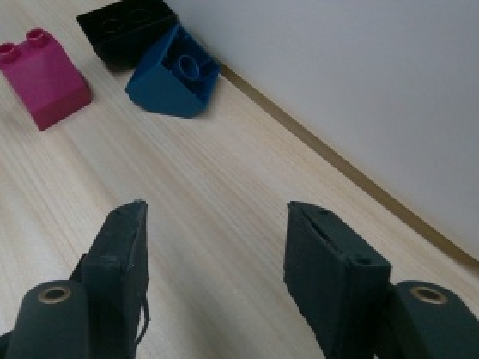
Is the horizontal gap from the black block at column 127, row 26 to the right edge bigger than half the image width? yes
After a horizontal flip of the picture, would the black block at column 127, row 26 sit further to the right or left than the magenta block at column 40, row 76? left
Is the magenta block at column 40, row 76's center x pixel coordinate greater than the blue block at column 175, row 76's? no
